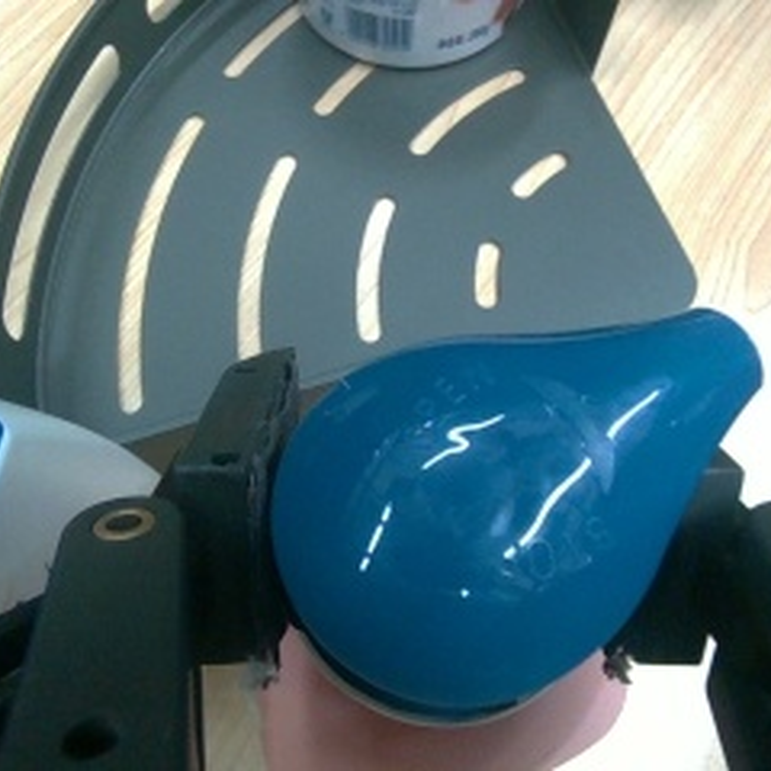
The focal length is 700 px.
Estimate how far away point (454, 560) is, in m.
0.071
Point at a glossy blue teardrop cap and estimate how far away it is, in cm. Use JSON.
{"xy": [496, 457], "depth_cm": 7.5}
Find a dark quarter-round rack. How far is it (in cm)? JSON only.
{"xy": [271, 197], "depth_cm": 25.2}
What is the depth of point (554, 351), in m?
0.086
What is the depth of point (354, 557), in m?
0.073
